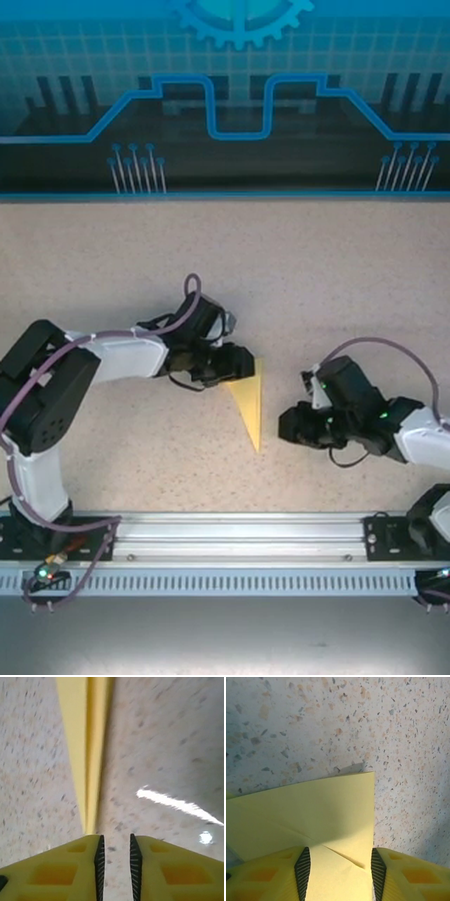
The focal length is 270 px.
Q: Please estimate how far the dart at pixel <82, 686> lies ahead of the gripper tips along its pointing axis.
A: 7.5 cm ahead.
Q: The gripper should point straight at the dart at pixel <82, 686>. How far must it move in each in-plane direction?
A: I'd say 1.8 cm to the left and 4.0 cm up.
